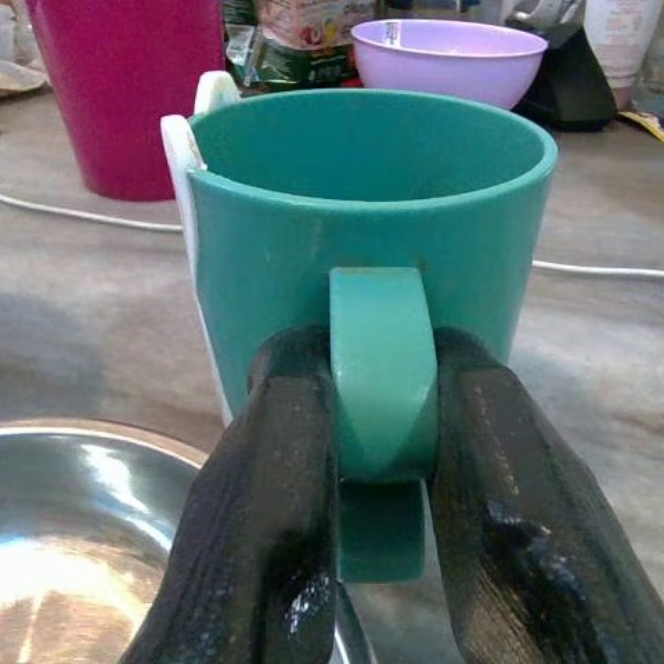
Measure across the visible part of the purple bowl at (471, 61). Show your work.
True size ~ 12.5 cm
Edge pixels: (354, 43), (535, 72)
Apparent size = sqrt((535 - 354)**2 + (72 - 43)**2) = 183 px
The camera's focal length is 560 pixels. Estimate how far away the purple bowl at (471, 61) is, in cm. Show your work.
Depth = focal length * true size / apparent size = 560 * 12.5 / 183 = 38.3 cm
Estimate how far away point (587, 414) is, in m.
0.189
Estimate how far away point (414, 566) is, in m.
0.095
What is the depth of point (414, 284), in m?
0.091
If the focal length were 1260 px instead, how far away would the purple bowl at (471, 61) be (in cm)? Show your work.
Depth = focal length * true size / apparent size = 1260 * 12.5 / 183 = 86.1 cm
